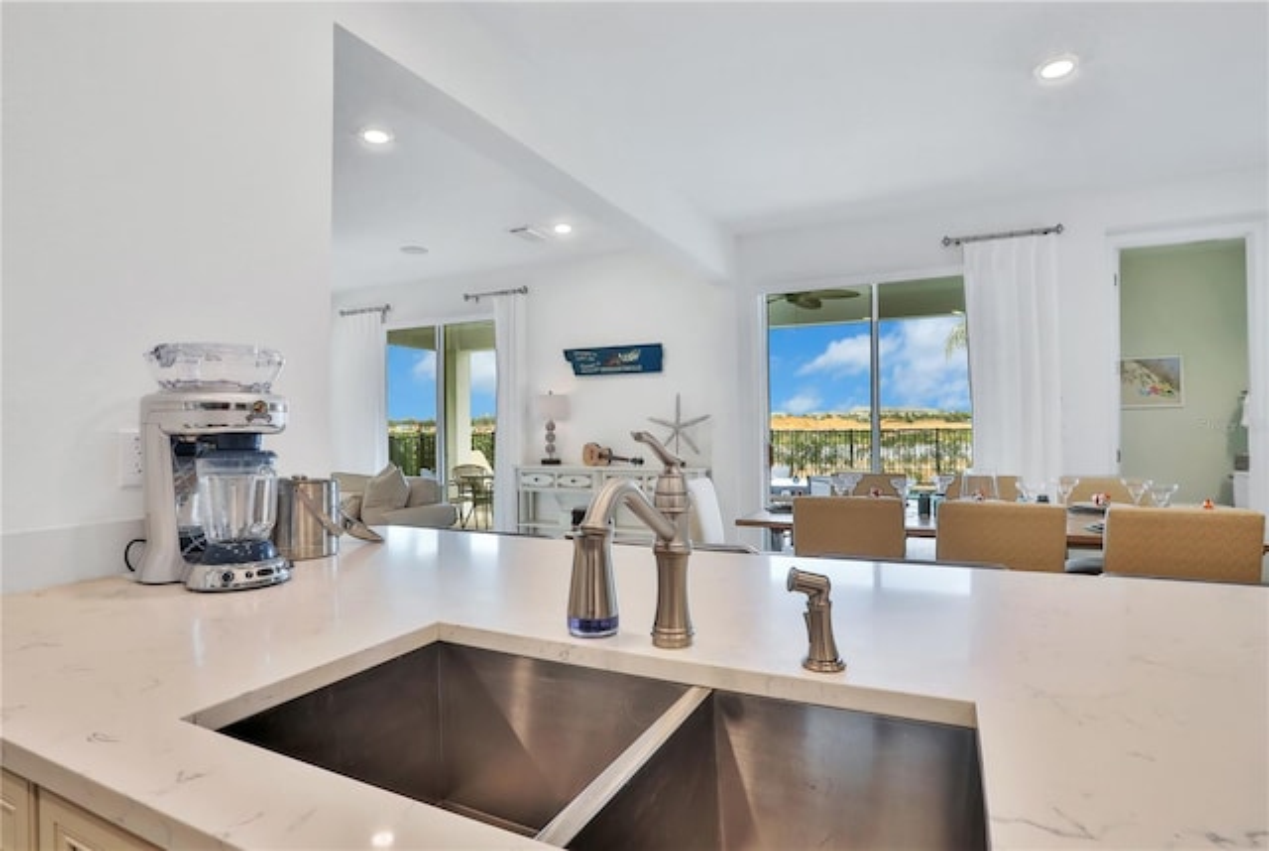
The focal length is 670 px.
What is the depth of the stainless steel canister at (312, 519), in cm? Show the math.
Edge pixels: (306, 477), (306, 560)
Real span ≈ 18.5 cm
Span in pixels = 560 - 477 = 83 px
Depth = focal length · real span / span in pixels = 670 · 18.5 / 83 = 149.3 cm
